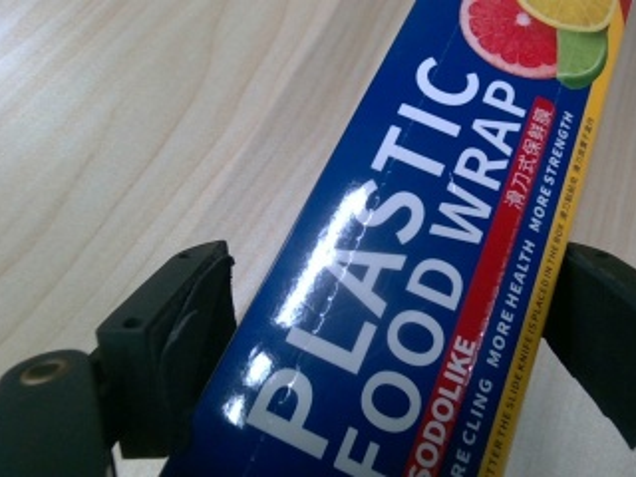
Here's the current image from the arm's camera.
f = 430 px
(1) From this vantage point, how far off is the surface at column 629, row 171? Use mm. Don't use digits.
Solution: one hundred forty-eight millimetres
(2) I want to know how far the box at column 422, row 247 is from the camera. Use mm. Don't use digits.
Solution: seventy-six millimetres
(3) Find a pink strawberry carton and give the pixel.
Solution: not in this picture
(4) Say the depth of the surface at column 281, row 193. Use mm. Don't use digits.
Solution: one hundred forty-two millimetres
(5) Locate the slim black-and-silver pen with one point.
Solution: can't see any slim black-and-silver pen
